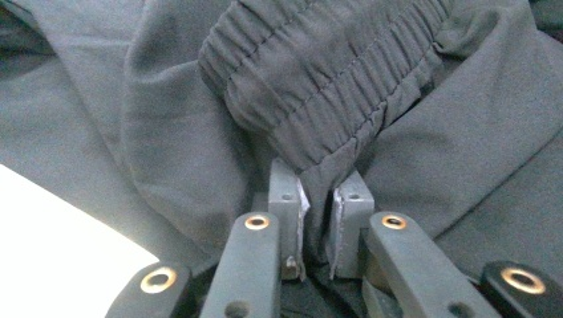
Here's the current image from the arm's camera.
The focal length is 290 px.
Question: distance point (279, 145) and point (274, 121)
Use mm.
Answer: 9 mm.

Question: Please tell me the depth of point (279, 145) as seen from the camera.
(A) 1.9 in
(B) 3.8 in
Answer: B

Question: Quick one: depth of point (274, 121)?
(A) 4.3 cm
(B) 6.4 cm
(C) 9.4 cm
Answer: C

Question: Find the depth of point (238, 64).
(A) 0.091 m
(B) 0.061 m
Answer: A

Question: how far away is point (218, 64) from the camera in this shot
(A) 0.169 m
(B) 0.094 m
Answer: B

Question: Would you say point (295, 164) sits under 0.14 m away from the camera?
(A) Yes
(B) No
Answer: A

